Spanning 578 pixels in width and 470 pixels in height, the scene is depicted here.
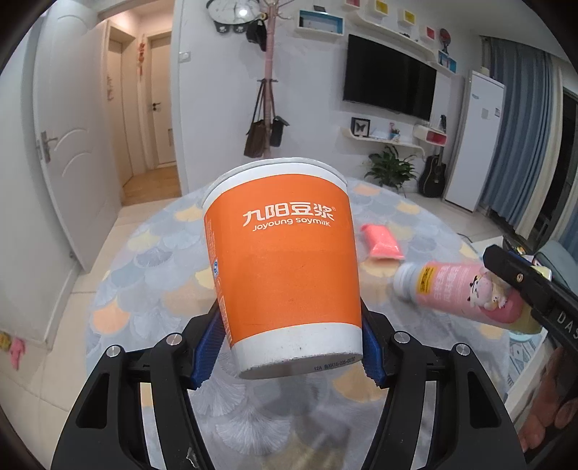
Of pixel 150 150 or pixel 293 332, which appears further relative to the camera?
pixel 150 150

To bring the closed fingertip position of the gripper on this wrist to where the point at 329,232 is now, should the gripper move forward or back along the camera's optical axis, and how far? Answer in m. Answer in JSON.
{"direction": "back", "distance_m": 0.039}

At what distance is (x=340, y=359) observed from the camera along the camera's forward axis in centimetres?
7.6

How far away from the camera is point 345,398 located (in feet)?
0.468

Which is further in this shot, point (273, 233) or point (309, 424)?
point (309, 424)

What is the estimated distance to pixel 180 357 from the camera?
66mm

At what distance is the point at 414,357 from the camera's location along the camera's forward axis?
6.0cm

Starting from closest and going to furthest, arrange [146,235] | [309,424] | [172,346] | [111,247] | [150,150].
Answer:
[172,346] → [309,424] → [146,235] → [111,247] → [150,150]

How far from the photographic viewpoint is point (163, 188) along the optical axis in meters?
2.120

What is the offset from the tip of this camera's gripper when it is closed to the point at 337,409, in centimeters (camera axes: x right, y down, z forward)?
(3.8, 9.9, 0.5)

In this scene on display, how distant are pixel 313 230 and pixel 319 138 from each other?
1.825 metres

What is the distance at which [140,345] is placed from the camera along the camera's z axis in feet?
0.534

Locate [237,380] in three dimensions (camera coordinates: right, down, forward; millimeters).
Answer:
(-43, 116, 153)

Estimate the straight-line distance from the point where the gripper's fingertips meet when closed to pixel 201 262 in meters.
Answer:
0.167

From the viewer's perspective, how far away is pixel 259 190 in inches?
3.72

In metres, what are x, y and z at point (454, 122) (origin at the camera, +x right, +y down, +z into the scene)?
(1.969, -1.392, 1.821)

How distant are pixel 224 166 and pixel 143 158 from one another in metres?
1.817

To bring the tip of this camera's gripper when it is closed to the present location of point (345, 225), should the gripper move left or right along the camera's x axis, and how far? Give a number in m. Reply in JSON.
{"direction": "right", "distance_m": 0.026}

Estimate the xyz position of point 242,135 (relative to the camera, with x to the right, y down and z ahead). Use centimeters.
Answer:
(-36.0, -79.5, 153.5)

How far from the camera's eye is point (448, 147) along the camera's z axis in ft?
6.549

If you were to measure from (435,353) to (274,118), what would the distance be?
1535 mm

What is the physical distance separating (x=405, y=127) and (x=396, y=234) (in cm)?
210.4

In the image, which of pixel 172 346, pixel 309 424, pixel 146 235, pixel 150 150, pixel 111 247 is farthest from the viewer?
pixel 150 150

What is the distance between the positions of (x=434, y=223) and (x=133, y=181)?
3127 mm

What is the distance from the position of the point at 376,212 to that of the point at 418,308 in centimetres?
19.6

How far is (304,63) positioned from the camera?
4.226ft
